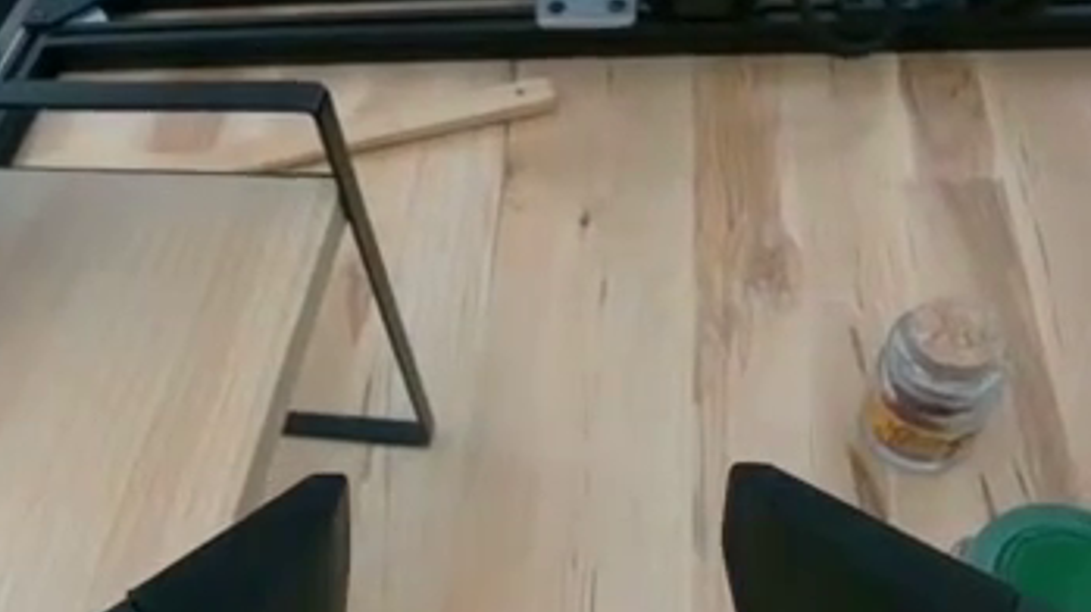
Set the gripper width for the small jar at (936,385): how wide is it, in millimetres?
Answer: I'd say 40 millimetres.
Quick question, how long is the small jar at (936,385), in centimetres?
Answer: I'd say 6.6 centimetres.
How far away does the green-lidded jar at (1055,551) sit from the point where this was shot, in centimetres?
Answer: I'd estimate 25.1 centimetres.
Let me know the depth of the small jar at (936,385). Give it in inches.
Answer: Roughly 13.2 inches.
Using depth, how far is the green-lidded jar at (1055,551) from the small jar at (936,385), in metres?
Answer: 0.093 metres
